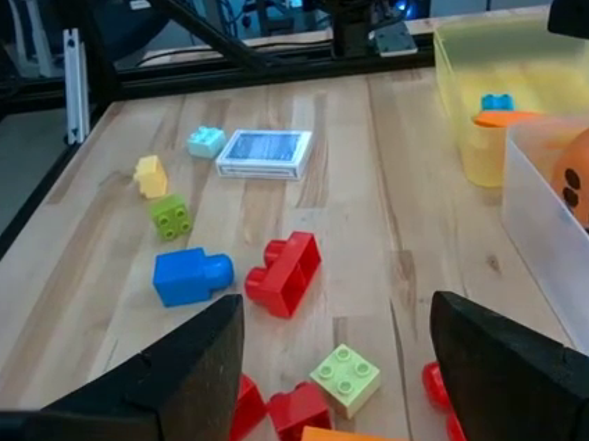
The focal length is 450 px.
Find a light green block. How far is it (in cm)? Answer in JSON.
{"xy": [345, 375], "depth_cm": 27.9}
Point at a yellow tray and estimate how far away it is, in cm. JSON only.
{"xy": [564, 75], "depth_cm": 55.7}
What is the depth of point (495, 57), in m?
0.586
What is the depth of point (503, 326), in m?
0.084
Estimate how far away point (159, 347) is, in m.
0.076
